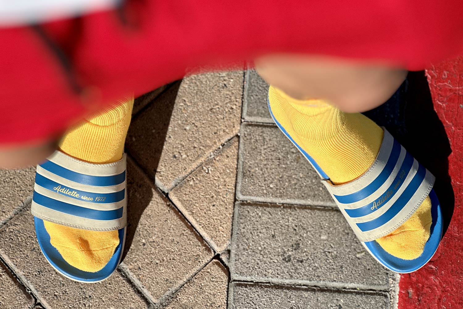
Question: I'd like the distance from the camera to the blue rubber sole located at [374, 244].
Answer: Depth: 64.8 centimeters.

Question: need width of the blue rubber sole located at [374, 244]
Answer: Approximately 10.6 centimeters.

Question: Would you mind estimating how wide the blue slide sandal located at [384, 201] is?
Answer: About 11.3 centimeters.

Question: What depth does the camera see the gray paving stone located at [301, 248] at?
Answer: The depth is 67.3 centimeters.

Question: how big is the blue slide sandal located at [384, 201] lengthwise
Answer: 26.7 centimeters.

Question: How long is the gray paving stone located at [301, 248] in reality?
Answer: It comes to about 20.7 centimeters.

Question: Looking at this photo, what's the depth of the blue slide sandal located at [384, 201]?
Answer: Depth: 62.7 centimeters.

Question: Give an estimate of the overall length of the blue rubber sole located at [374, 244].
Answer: 27.4 centimeters end to end.

